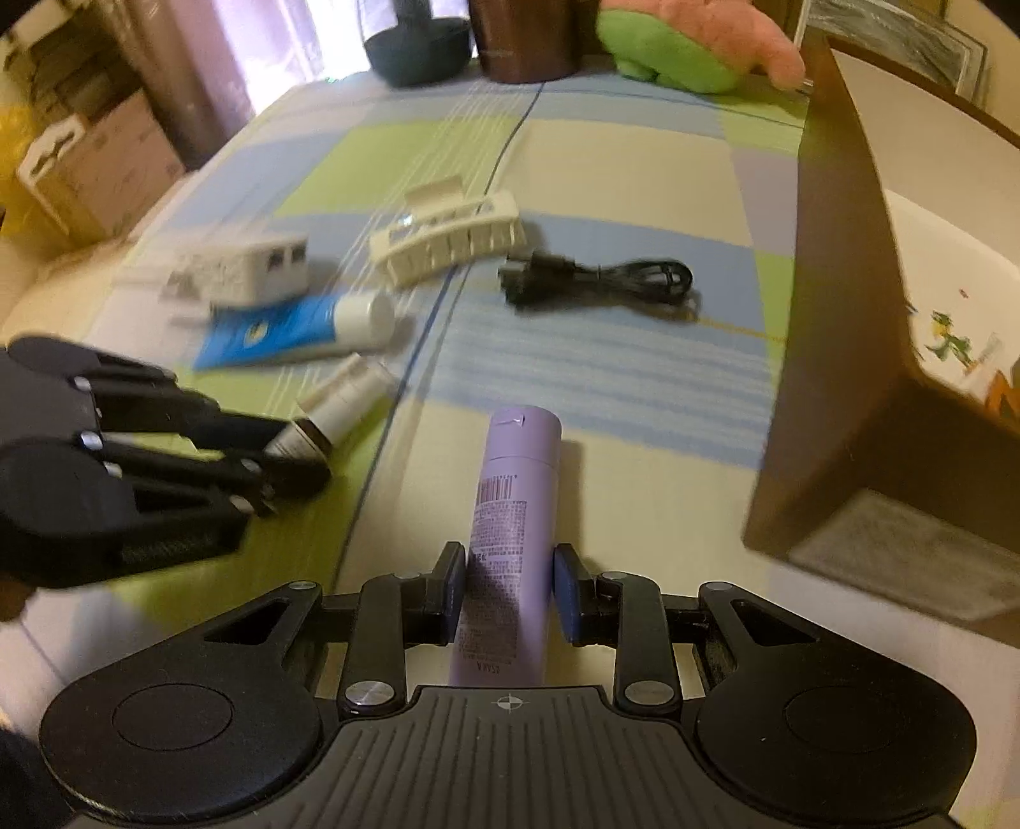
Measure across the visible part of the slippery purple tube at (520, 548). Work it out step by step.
Actual span ≈ 2.4 cm
Edges: (469, 543), (551, 551)
Span in the image = √((551 - 469)² + (551 - 543)²) = 82 px
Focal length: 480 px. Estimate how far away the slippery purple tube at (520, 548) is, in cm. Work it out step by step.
Distance from the camera = focal length × actual span / span in the image = 480 × 2.4 / 82 = 14.0 cm
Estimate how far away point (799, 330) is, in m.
0.179
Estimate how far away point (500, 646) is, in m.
0.118
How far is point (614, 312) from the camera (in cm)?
22.7
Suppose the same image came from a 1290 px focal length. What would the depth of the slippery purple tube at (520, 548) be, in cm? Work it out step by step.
Distance from the camera = focal length × actual span / span in the image = 1290 × 2.4 / 82 = 37.8 cm
